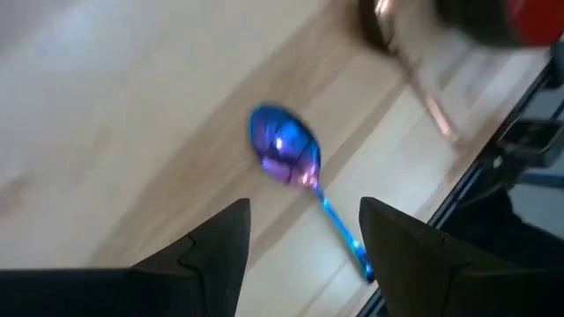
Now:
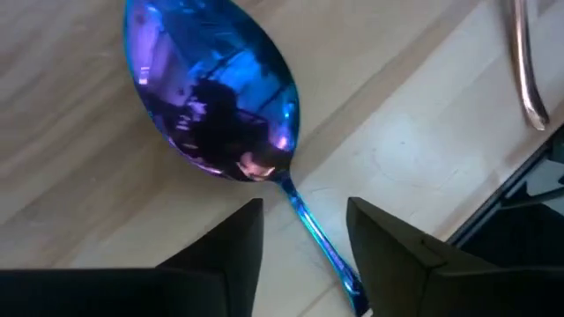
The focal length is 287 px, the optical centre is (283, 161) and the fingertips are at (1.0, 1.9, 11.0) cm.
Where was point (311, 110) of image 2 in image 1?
[326, 148]
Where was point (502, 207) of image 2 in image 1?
[458, 204]
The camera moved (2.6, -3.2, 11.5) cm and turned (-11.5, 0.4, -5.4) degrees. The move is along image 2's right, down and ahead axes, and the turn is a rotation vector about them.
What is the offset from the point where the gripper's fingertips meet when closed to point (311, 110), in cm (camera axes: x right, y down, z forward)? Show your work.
Match in image 1: (326, 148)
Lens distortion: small
With the camera's turn undone = (326, 148) rotated by (11.5, -0.4, 5.4) degrees = (329, 93)
Parallax in x = 329 − 311 = 18 px
Pixels from centre = 329 − 283 = 46 px
Depth = (focal length × move right − pixels from centre × move ahead) / parallax = (287 × 2.6 − 46 × 11.5) / 18 = (746.2 − 529) / 18 = 217.2 / 18 = 12.1 cm
Right of the camera = (x − centre x) × depth / focal length = (311 − 283) × 12.1 / 287 = 1.2 cm
Down from the camera = (y − centre y) × depth / focal length = (110 − 161) × 12.1 / 287 = -2.2 cm
Offset = (right, down, depth) − fingertips = (1.2, -2.2, 12.1) − (1.0, 1.9, 11.0) = (0.2, -4.1, 1.1) cm
If I closed now, would that point be between the fingertips? no
